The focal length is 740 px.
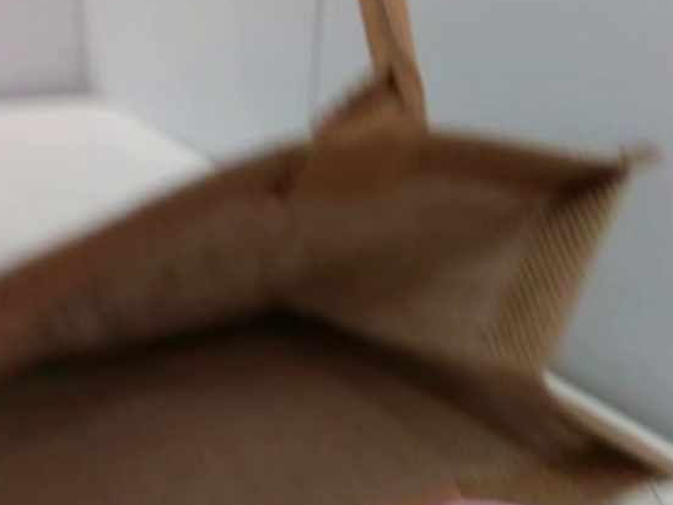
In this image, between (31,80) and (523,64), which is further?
(31,80)

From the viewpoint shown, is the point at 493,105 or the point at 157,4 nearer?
the point at 493,105

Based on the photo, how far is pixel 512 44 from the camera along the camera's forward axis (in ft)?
1.403

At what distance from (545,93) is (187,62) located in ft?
1.160

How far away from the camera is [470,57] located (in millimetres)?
449

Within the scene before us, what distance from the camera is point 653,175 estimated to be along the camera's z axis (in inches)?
15.27

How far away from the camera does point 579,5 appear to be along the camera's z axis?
39.5cm

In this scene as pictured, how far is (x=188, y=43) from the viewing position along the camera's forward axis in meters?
0.651

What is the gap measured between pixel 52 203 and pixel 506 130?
35.4 centimetres

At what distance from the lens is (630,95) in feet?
1.270

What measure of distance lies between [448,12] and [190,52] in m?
0.279

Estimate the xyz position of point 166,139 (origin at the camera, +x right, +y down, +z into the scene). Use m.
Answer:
(-0.164, -0.109, 0.721)

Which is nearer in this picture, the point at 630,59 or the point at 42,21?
the point at 630,59

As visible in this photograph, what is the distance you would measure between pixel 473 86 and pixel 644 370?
191 mm

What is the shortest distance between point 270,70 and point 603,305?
30.6cm

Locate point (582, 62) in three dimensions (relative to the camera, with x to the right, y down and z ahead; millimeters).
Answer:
(131, -102, 402)

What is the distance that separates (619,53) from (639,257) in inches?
4.23

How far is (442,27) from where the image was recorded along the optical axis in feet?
1.502

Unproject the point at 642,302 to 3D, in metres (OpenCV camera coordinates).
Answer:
(0.166, 0.027, 0.407)

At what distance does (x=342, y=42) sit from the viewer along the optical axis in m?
0.518

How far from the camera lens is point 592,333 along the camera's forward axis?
43.2 centimetres
